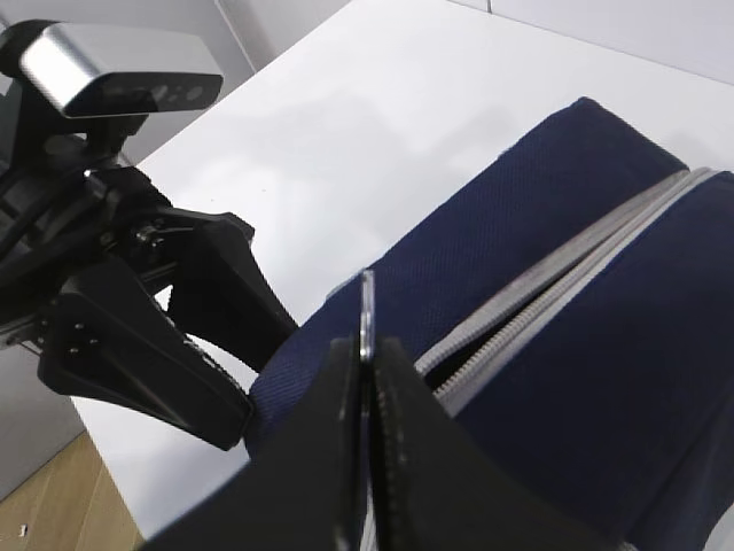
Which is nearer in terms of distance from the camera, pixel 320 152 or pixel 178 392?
pixel 178 392

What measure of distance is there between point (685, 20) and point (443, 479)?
1.858 feet

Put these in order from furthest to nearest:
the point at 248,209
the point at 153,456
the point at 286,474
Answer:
the point at 248,209 > the point at 153,456 > the point at 286,474

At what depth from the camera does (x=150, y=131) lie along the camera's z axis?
4.342ft

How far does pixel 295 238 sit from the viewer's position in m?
0.575

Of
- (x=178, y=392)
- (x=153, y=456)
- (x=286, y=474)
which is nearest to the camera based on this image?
(x=286, y=474)

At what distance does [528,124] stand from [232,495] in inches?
22.08

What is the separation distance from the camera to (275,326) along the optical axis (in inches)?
9.20

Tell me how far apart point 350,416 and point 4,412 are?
1701 millimetres

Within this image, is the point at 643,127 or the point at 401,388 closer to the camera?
the point at 401,388

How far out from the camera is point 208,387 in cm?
19.7

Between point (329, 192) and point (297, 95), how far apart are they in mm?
194

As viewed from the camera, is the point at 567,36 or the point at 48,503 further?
the point at 48,503

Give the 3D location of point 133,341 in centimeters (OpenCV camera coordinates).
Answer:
(-8.2, 3.0, 19.6)

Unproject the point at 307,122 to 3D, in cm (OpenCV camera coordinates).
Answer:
(-7.5, -16.2, 68.9)

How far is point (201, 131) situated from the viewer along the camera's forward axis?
29.23 inches

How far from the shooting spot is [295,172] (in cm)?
63.7

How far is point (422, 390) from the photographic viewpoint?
0.305ft

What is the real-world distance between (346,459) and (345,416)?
0.011 metres

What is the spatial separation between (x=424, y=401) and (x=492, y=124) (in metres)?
0.538

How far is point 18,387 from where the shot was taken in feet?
4.714

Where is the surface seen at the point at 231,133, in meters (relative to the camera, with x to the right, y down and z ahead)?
(-0.177, -0.154, 0.721)

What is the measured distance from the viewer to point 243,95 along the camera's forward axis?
2.505 feet
